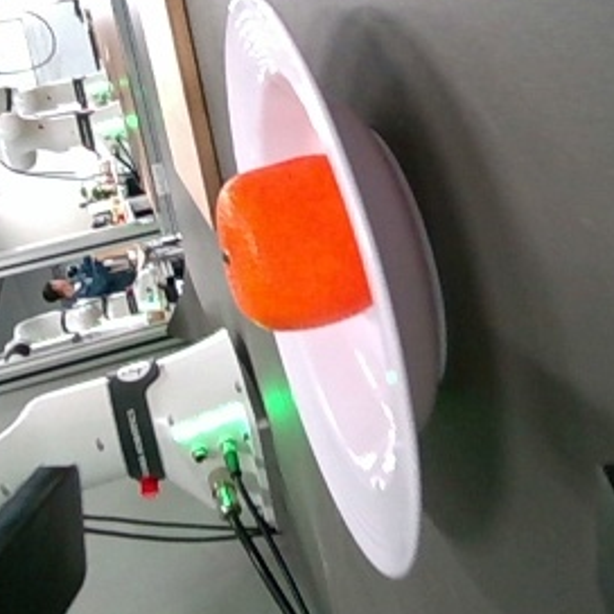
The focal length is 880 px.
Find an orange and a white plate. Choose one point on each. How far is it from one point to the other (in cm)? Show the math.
Orange: pixel (285, 229), depth ~ 29.7 cm
White plate: pixel (364, 373), depth ~ 36.5 cm
Offset in the image plane ~ 6.9 cm
Depth offset = 36.5 - 29.7 = 6.8 cm
Total distance = sqrt(offset in the image plane**2 + depth offset**2) = sqrt(6.9**2 + 6.8**2) = 9.7 cm
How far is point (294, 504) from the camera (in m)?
0.826
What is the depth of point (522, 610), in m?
0.284
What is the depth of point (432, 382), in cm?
27.2
